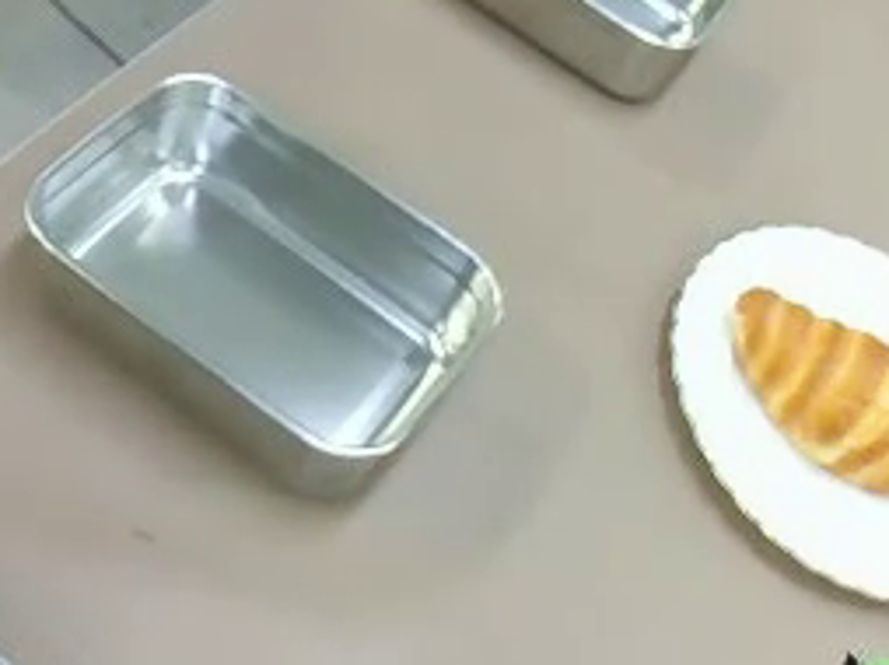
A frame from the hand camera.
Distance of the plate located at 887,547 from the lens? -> approximately 0.581m
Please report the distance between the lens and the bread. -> approximately 0.594m
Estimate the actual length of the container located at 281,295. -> approximately 0.187m
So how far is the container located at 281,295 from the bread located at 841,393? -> approximately 0.275m
